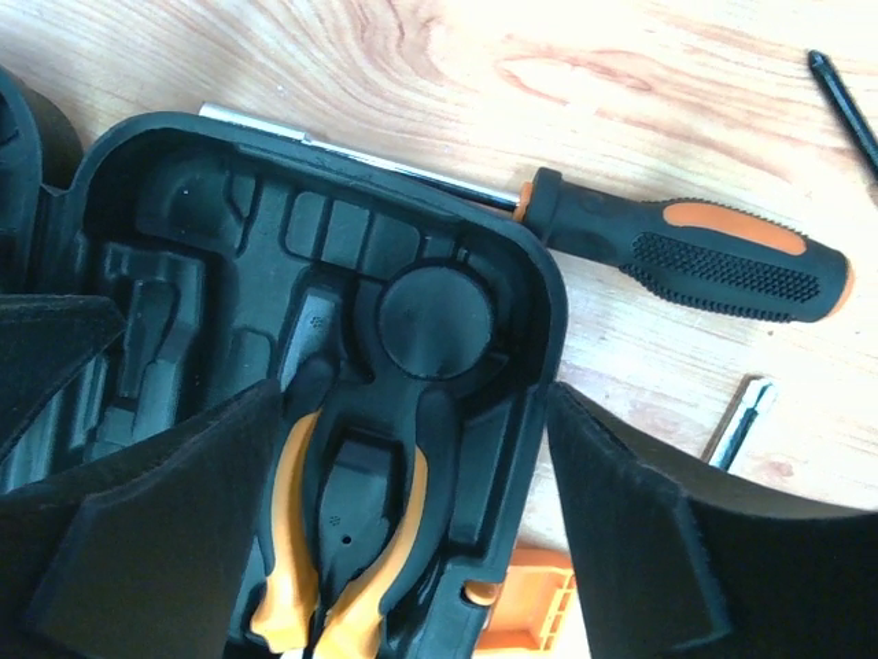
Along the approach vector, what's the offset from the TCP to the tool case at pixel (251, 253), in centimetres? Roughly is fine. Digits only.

5

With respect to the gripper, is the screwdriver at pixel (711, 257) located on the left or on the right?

right

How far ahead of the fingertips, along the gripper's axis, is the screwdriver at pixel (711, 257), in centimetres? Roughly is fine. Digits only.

3

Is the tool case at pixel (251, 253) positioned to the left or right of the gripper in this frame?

left

